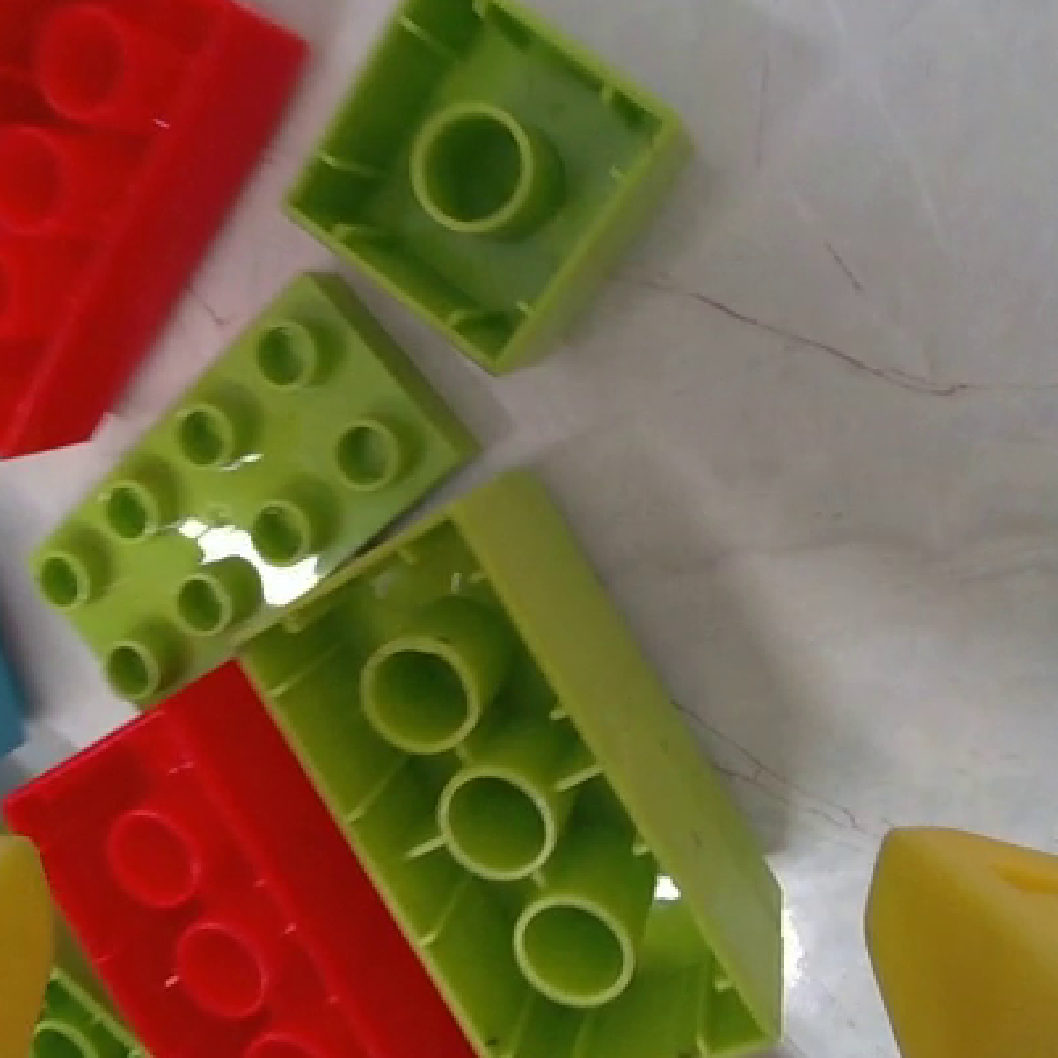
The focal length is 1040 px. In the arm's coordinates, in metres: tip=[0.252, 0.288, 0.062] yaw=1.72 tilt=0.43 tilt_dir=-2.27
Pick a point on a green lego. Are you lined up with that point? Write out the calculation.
Green lego: pixel (465, 697)
Where the gripper would land: (503, 804)
Offset right in the picture ≈ -0.006 m
Offset up in the picture ≈ 0.010 m
Picture right, in the arm's axes = (cos(yaw), sin(yaw)) = (cos(1.72), sin(1.72)) = (-0.149, 0.989)
Picture up, in the arm's axes = (-sin(yaw), cos(yaw)) = (-0.989, -0.149)
Move = offset right × picture right + offset up × picture up = -0.006 × (-0.149, 0.989) + 0.010 × (-0.989, -0.149) = (-0.009, -0.007) m
Goal = tip + move = (0.252, 0.288) + (-0.009, -0.007) = (0.243, 0.281) m
Distance to move = √((-0.009)² + (-0.007)²) = 0.011 m
Lined up (within 0.02 m)? 0.011 < 0.02, so yes
